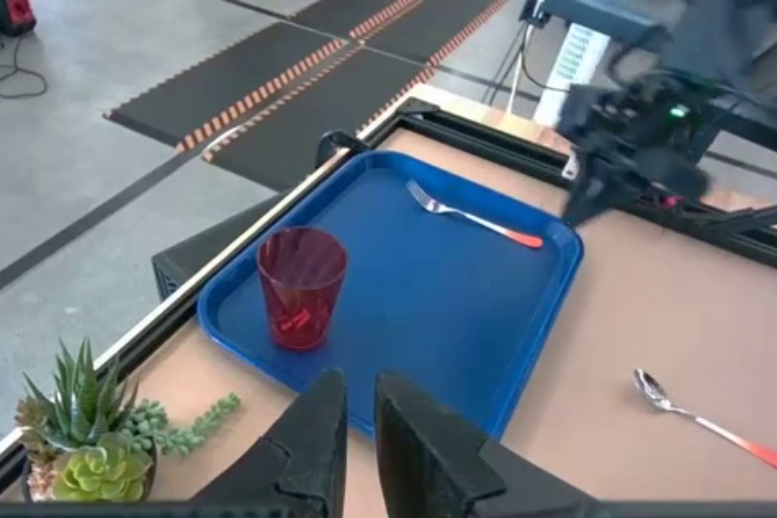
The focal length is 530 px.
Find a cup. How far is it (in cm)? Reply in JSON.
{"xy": [301, 255], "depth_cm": 56.9}
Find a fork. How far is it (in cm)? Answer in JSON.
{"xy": [426, 201], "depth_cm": 81.2}
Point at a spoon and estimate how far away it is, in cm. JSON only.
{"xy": [646, 384], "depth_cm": 58.6}
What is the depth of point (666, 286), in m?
0.720
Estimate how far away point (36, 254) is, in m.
2.004
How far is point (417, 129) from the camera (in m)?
0.969
